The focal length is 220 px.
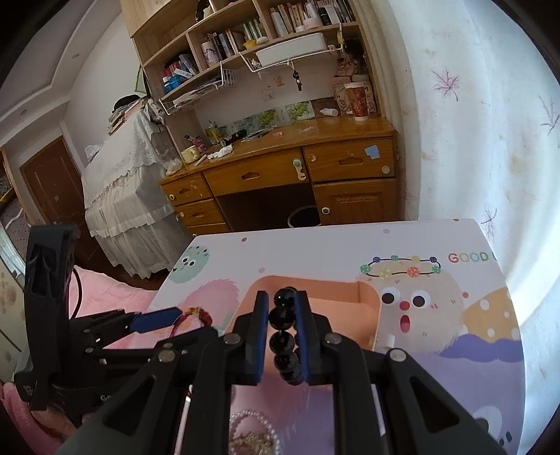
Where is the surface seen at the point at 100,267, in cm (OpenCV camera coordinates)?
(-245.6, 35.5, 212.7)

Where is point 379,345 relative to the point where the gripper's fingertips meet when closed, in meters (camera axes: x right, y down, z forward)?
(0.117, 0.089, 0.085)

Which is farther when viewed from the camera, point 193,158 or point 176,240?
point 176,240

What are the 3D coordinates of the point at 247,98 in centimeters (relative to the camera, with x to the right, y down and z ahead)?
(-20.5, -88.4, 110.5)

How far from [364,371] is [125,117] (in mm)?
1690

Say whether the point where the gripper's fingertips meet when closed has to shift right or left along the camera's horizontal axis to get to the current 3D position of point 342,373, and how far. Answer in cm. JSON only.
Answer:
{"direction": "right", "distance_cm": 1.8}

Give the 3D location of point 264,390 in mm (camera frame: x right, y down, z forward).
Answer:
(-21, 183, 216)

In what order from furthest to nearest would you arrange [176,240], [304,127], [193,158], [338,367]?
1. [176,240]
2. [193,158]
3. [304,127]
4. [338,367]

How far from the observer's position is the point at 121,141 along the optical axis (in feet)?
3.434

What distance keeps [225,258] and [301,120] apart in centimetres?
99.8

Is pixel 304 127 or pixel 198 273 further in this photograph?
pixel 304 127

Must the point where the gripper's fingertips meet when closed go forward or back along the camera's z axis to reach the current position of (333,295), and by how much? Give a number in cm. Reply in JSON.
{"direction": "forward", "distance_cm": 14.7}

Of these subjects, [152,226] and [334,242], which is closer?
[334,242]

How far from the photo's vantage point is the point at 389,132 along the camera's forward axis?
1.927 feet

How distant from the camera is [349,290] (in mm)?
257

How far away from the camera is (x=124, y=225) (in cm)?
127.4

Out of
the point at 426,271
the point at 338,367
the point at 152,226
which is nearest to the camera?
the point at 338,367

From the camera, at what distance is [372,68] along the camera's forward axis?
63.7cm

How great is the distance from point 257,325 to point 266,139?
3.151ft

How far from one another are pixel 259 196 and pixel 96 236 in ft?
6.120

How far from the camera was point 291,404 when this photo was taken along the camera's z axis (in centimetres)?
19.4

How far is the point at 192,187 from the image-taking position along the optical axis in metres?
1.010

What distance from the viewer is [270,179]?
2.828 feet

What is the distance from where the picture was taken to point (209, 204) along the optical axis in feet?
3.477

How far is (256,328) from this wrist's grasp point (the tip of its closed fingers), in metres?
0.048

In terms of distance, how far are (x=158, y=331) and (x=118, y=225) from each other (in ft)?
4.676

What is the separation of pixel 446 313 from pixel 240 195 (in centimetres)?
112.4
